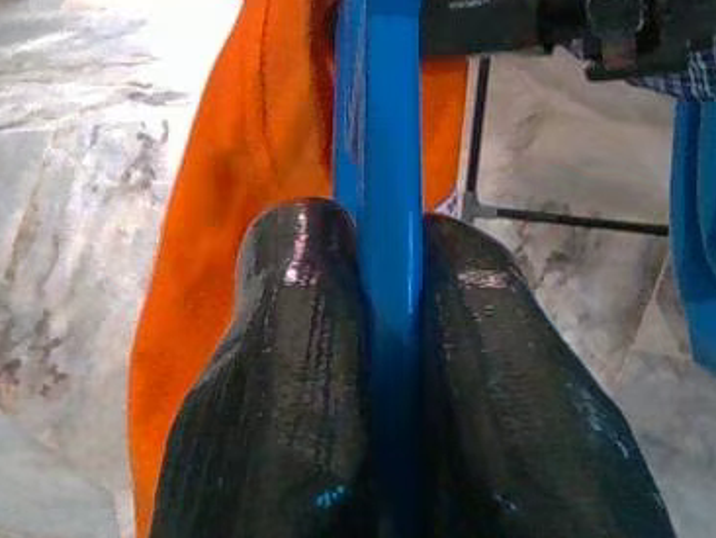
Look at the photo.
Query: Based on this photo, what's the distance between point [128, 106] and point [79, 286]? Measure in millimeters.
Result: 524 mm.
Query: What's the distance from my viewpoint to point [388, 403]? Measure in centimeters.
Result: 7.5 cm.
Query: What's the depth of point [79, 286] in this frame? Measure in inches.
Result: 46.0 in.
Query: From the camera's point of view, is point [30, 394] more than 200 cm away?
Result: No.
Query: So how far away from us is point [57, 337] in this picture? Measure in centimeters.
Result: 109.8 cm.
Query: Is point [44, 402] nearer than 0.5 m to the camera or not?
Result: No.
